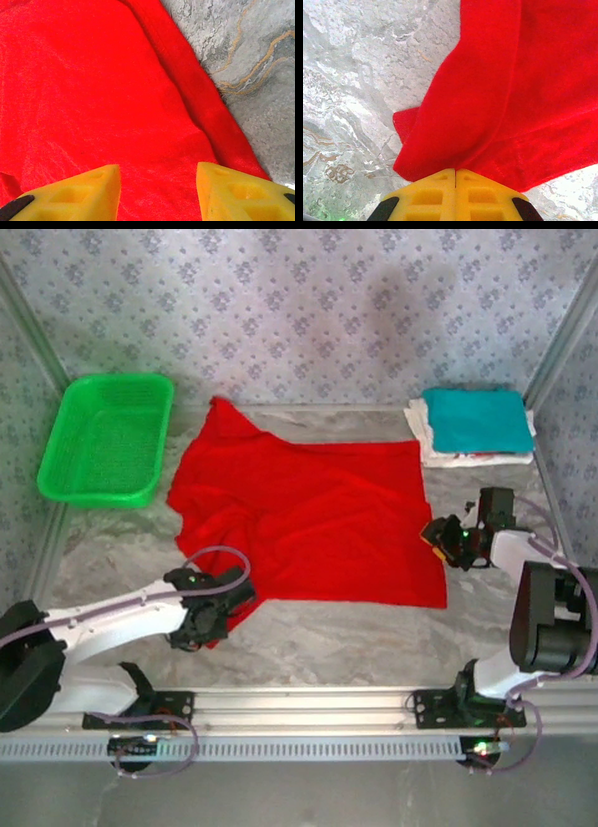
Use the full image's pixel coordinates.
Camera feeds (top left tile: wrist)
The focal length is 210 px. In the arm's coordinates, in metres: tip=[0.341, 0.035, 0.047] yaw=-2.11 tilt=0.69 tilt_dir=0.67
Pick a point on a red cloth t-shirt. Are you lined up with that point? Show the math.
Red cloth t-shirt: pixel (92, 74)
Going straight down, the gripper lands at: (191, 147)
Gap right in the picture ≈ -0.082 m
Gap up in the picture ≈ 0.038 m
Picture right, in the arm's axes = (cos(yaw), sin(yaw)) = (cos(-2.11), sin(-2.11)) = (-0.513, -0.858)
Picture up, in the arm's axes = (-sin(yaw), cos(yaw)) = (0.858, -0.513)
Move = gap right × picture right + gap up × picture up = -0.082 × (-0.513, -0.858) + 0.038 × (0.858, -0.513) = (0.075, 0.051) m
Goal = tip + move = (0.341, 0.035) + (0.075, 0.051) = (0.416, 0.086) m
Distance to move = √(0.075² + 0.051²) = 0.091 m
Lined up (within 0.02 m)? 0.091 ≥ 0.02, so no
